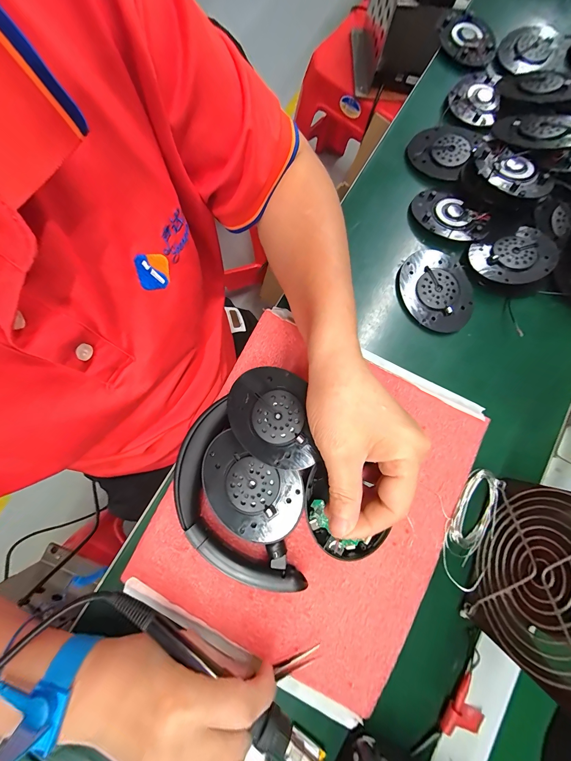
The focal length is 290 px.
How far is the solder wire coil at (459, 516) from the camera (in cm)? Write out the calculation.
Endpoints: (491, 473), (458, 547)
Real span: about 7.0 cm
Apparent span = sqrt((491 - 458)^2 + (547 - 473)^2) = 81 px
Depth = focal length * real span / apparent span = 290 * 7.0 / 81 = 25.1 cm
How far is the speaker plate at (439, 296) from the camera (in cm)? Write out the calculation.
Endpoints: (434, 249), (434, 333)
Real span: about 8.4 cm
Apparent span = 333 - 249 = 84 px
Depth = focal length * real span / apparent span = 290 * 8.4 / 84 = 29.0 cm
